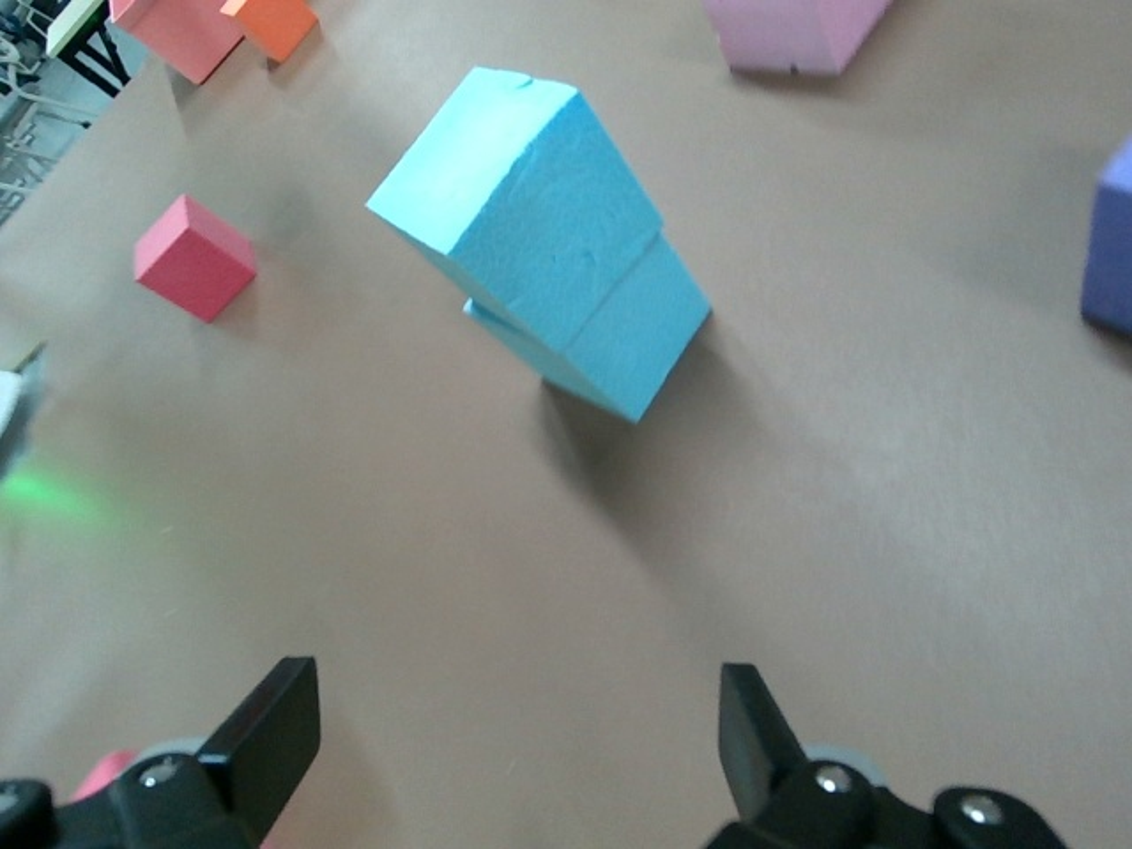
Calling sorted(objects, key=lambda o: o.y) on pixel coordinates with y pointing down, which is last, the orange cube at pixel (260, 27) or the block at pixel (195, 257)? The block
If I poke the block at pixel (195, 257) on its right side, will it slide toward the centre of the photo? No
